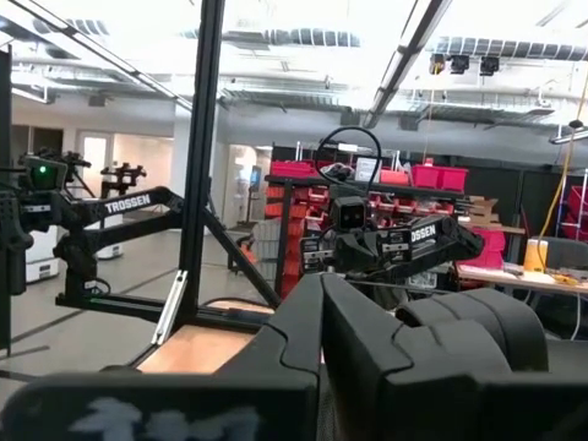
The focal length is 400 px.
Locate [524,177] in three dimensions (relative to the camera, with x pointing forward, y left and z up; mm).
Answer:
(4137, -2372, 448)

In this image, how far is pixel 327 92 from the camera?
460.7cm

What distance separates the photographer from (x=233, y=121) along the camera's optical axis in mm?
4880

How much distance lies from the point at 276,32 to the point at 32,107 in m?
3.33

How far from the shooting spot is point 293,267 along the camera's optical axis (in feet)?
8.25

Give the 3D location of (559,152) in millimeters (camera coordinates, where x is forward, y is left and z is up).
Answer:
(4654, -3062, 786)

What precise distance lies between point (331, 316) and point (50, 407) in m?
0.06

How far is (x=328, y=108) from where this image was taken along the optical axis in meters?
4.77

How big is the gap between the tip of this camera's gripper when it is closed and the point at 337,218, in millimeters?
549

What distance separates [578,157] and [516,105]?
103.9 centimetres

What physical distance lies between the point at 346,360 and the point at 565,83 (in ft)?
16.86

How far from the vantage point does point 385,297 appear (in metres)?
0.64

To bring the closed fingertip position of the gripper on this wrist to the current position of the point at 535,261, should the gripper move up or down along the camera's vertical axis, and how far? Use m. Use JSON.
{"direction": "down", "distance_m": 0.219}

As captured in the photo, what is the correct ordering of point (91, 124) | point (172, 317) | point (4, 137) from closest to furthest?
point (172, 317), point (4, 137), point (91, 124)

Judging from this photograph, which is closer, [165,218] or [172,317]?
[172,317]

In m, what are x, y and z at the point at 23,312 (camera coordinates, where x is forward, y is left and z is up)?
(2.757, 1.949, -0.667)

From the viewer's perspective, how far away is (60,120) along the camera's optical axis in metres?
4.79

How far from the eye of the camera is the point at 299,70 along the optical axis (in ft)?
14.68

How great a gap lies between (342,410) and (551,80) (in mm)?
5079

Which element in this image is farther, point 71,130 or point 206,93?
point 71,130

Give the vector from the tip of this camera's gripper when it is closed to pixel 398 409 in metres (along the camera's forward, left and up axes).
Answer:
(-0.056, -0.007, -0.007)

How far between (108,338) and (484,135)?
4.43 m

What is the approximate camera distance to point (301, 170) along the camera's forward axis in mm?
2632

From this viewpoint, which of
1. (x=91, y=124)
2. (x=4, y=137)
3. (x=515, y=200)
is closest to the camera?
(x=4, y=137)

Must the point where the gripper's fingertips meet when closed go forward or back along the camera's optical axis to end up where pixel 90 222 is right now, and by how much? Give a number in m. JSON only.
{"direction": "forward", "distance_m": 0.638}

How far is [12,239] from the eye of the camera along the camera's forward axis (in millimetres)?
618

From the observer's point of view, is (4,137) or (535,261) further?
(535,261)
